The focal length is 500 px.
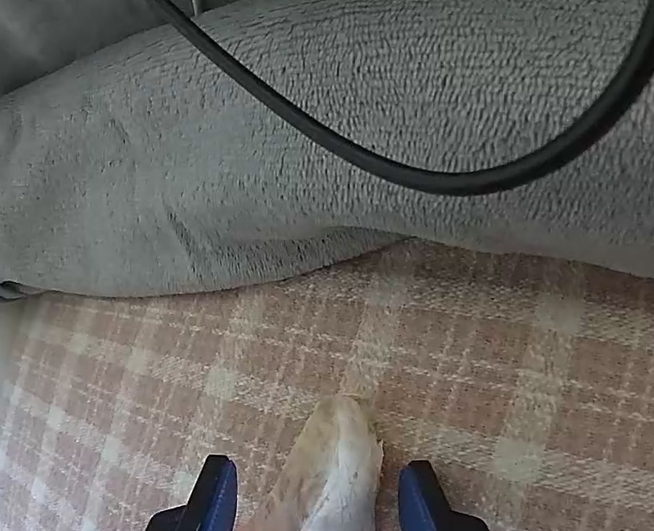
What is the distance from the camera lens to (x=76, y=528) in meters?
0.172

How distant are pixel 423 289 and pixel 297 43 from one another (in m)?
0.074

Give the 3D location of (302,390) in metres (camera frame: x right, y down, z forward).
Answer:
(-0.007, 0.037, 0.144)

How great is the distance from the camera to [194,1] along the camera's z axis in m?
0.132

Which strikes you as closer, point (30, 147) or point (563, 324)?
point (563, 324)

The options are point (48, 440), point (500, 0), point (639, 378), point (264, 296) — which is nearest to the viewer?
point (500, 0)

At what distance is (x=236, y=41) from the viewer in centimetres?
11.1

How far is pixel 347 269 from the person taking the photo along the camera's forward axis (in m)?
0.151

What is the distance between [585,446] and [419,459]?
4.1 cm

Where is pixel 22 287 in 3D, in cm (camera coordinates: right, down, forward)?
(-16.5, 0.6, 23.3)

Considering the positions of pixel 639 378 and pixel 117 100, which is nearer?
pixel 639 378

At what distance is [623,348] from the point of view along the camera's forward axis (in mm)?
105

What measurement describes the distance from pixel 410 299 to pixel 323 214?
0.119 ft

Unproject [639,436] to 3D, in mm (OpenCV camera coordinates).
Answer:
(75, 37, 95)

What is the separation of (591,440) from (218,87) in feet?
0.414

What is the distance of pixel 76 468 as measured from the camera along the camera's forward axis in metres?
0.185

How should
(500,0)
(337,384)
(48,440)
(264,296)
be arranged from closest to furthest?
(500,0) < (337,384) < (264,296) < (48,440)

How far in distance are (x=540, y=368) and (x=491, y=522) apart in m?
0.040

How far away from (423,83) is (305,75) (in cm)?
2.7

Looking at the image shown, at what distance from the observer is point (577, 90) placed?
0.072m

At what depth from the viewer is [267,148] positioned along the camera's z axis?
0.381ft

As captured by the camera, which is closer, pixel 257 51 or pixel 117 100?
pixel 257 51

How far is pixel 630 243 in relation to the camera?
0.087 meters
